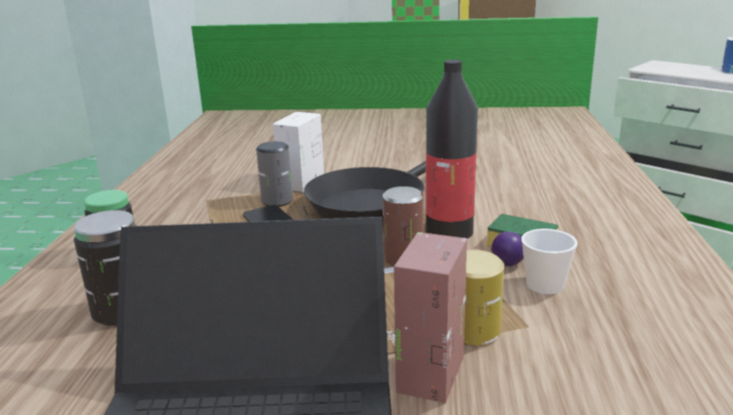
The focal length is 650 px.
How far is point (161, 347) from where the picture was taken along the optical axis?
801 millimetres

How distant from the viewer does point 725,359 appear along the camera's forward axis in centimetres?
83.3

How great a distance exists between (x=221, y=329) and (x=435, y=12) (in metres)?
1.564

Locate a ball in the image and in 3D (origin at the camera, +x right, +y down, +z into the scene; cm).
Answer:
(508, 248), at (22.7, 6.5, 104.4)

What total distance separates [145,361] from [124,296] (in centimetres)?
8.5

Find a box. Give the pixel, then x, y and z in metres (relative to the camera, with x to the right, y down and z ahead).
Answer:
(430, 316), at (0.071, 0.121, 0.732)

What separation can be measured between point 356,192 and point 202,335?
63.8 cm

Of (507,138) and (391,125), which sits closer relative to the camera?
(507,138)

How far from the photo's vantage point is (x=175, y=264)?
0.821m

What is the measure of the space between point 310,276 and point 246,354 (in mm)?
122

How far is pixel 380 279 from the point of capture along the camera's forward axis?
0.818 meters

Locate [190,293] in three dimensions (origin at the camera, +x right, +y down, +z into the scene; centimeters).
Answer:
(-21.9, 10.7, 81.4)

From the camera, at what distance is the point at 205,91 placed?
6.731 feet

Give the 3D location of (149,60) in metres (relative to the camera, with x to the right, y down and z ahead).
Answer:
(-0.899, -0.608, 2.716)

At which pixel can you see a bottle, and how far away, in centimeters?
(451, 156), 110.1 centimeters

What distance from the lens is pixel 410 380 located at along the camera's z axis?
77.7cm

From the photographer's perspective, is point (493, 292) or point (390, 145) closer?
point (493, 292)

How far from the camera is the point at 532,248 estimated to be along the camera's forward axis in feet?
3.165

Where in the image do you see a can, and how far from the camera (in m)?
(274,173), 1.304 m

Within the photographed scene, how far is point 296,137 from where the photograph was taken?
1.361 meters

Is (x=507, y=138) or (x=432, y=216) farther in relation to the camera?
(x=507, y=138)
